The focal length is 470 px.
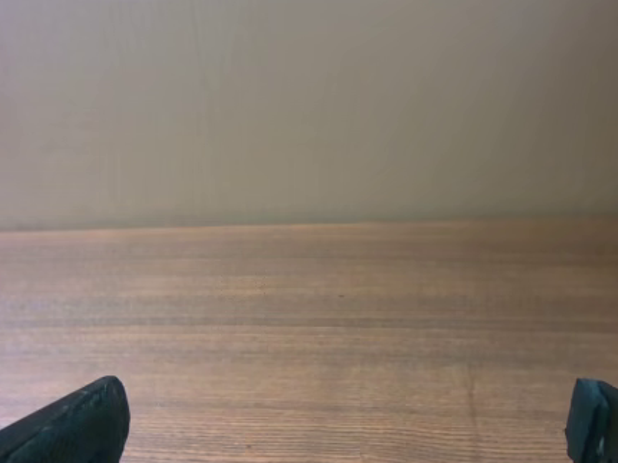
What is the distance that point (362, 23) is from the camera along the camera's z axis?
531mm

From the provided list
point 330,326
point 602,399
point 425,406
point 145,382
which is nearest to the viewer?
point 602,399

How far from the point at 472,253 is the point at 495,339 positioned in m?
0.152

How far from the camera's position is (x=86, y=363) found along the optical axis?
0.417 meters

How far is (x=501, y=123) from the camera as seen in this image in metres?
0.555

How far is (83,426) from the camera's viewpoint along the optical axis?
0.083 m

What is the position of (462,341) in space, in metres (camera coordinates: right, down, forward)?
(0.131, 0.094, 0.384)

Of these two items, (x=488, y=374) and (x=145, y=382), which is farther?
(x=145, y=382)

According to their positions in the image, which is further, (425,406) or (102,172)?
(102,172)

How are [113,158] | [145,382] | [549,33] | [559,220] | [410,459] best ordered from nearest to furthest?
[410,459] → [145,382] → [549,33] → [559,220] → [113,158]

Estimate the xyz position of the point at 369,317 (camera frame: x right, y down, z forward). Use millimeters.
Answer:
(57, 80, 431)

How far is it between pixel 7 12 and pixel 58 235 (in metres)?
0.285

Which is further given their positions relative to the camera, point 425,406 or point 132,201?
point 132,201

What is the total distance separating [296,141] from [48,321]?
0.338m

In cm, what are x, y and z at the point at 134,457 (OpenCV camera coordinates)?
(-11.5, 15.1, 32.0)

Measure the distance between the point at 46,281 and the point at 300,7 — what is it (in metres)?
0.429

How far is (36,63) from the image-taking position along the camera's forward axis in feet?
2.004

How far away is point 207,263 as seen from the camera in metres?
0.562

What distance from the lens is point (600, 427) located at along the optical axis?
81 mm

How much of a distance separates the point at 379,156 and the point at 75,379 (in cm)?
40.7

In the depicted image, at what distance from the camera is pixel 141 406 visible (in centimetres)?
36.2

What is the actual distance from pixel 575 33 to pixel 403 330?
1.299ft

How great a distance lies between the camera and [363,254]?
1.785 ft
